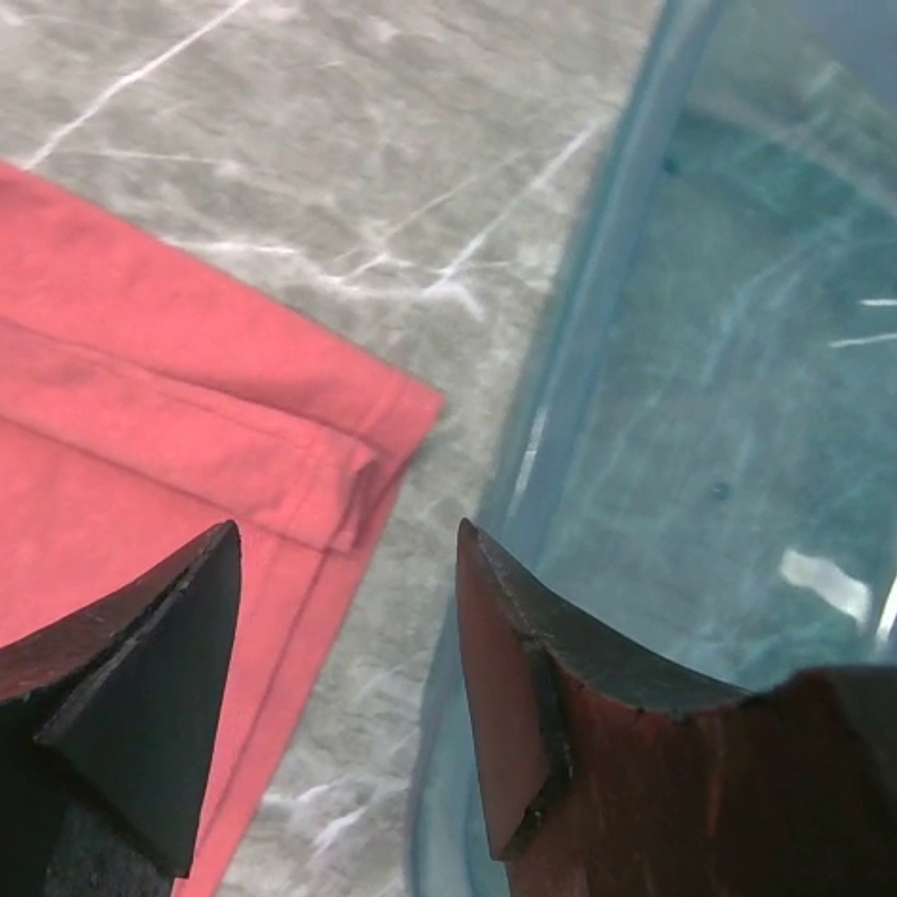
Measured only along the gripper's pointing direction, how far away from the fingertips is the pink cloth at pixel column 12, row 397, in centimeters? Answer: 7.5 centimeters.
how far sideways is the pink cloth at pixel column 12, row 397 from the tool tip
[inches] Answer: Roughly 4.1 inches left for the pink cloth at pixel column 12, row 397.
